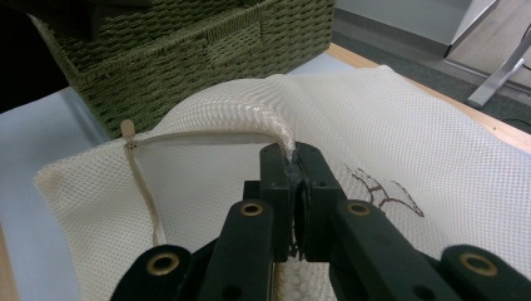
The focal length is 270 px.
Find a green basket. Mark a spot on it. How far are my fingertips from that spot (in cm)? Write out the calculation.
Where the fingertips would meet: pixel (286, 166), depth ≈ 11.2 cm
Green basket: pixel (168, 50), depth ≈ 29.0 cm
Ahead = object depth - fingertip depth = 29.0 - 11.2 = 17.8 cm
Right of the fingertips ≈ -11.2 cm
Down from the fingertips ≈ -11.3 cm
Distance = sqrt(ahead^2 + right^2 + down^2) = sqrt(17.8^2 + (-11.2)^2 + (-11.3)^2) = 23.9 cm
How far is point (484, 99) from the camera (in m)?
1.21
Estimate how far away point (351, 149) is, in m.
0.30
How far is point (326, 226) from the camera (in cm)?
7.8
